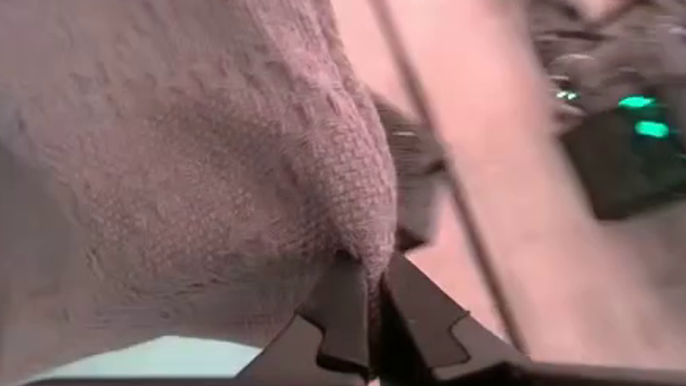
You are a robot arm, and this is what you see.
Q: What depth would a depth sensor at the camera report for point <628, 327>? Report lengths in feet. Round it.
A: 8 ft
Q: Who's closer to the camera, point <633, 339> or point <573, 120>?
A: point <633, 339>
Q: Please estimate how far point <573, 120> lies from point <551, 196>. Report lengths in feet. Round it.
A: 2 ft
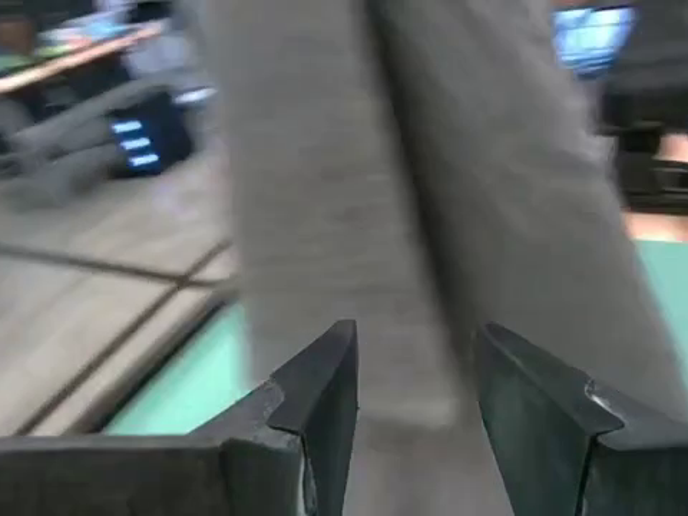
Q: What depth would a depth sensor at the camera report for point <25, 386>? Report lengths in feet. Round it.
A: 7 ft
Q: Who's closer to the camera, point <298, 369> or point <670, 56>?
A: point <298, 369>
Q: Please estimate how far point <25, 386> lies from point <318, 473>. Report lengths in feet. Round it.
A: 8 ft
